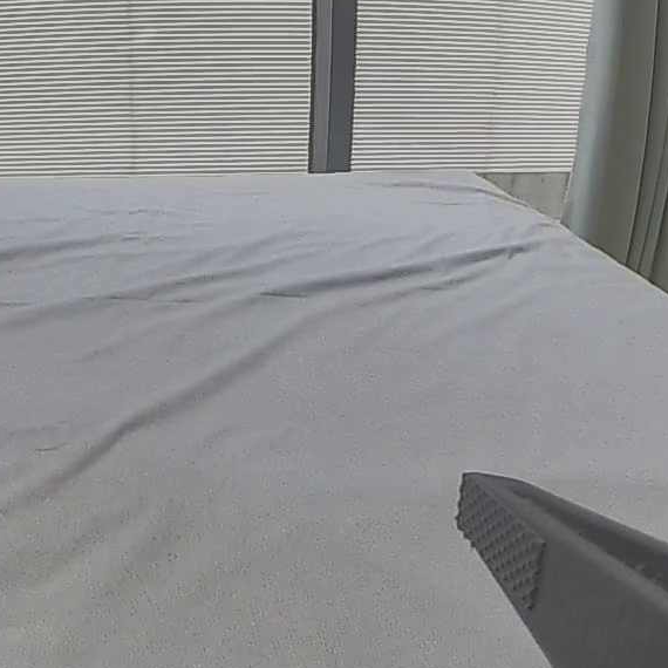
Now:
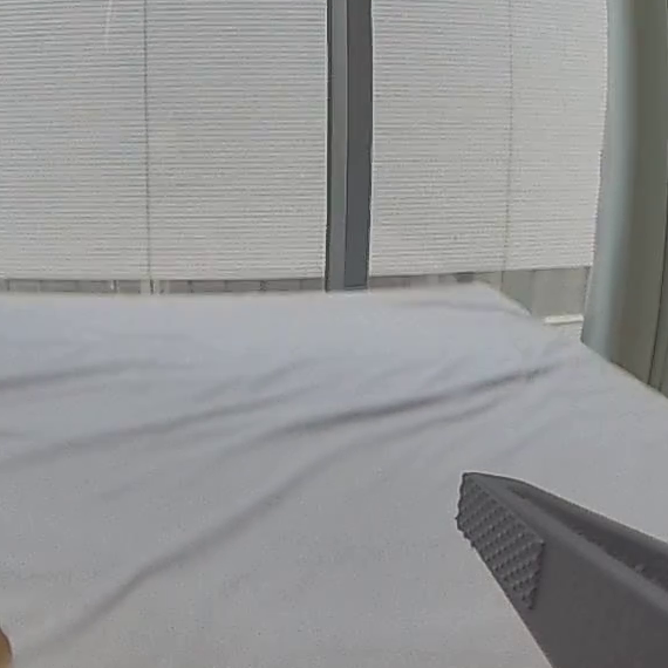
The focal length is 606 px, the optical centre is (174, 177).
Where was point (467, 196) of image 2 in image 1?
[449, 91]
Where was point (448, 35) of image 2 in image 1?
out of view
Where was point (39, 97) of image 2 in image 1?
out of view
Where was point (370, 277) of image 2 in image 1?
[352, 169]
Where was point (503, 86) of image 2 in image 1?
out of view
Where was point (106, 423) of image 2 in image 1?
[87, 296]
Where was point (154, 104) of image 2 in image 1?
out of view
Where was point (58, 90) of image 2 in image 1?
out of view
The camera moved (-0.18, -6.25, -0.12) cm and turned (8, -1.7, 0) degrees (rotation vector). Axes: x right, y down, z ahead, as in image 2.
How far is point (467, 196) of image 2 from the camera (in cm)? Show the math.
Match in image 1: (449, 91)
Lens distortion: too large to triangulate
Depth ≈ 148.4 cm
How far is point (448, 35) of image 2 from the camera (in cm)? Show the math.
Match in image 1: out of view, so can't triangulate
Depth ≈ 145.3 cm
